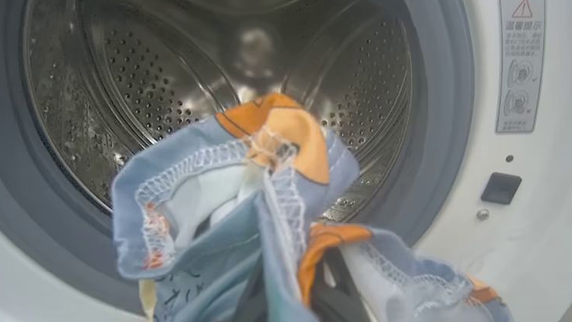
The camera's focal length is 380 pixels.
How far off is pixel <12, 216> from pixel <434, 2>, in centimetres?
Approximately 29.6 centimetres.
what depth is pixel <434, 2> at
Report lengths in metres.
Around 0.196 metres.
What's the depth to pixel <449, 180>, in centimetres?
24.7 centimetres, roughly.
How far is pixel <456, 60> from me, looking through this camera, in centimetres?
21.2 centimetres, roughly.
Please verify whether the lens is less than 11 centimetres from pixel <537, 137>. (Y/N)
N
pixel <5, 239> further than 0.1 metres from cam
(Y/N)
Y
